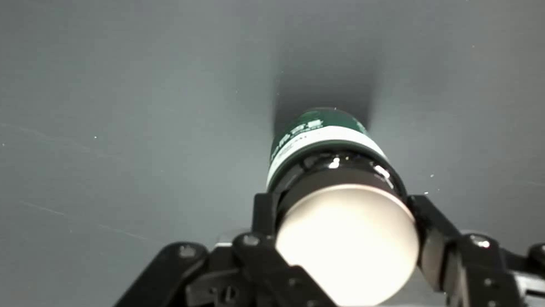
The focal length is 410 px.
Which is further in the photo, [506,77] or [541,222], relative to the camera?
[541,222]

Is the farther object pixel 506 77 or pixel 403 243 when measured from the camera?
pixel 506 77

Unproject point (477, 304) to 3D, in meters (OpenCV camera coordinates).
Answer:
(0.045, 0.033, 0.087)

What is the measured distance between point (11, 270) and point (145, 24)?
0.754 feet

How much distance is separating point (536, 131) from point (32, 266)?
1.263 ft

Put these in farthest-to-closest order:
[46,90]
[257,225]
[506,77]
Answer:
[46,90]
[506,77]
[257,225]

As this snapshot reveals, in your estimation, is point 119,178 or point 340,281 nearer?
point 340,281

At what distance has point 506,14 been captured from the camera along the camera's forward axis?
249 millimetres

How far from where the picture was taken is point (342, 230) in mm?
146

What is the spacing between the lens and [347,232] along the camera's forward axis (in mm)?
146

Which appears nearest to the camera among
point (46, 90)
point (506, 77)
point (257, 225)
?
point (257, 225)

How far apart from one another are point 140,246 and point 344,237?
0.698ft

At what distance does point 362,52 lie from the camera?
26.0 centimetres

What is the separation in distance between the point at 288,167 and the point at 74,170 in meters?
0.193

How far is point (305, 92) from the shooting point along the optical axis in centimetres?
27.0

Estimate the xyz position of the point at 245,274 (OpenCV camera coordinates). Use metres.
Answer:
(-0.007, 0.033, 0.109)

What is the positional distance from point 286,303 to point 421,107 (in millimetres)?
213

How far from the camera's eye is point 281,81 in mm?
269

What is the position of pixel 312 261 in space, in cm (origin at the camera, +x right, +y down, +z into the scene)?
(1.5, 4.1, 15.0)

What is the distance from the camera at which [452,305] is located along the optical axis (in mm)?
113

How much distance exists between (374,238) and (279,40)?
15.8 centimetres

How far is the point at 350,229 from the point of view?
0.145 metres

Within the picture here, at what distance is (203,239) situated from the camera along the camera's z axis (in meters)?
0.306
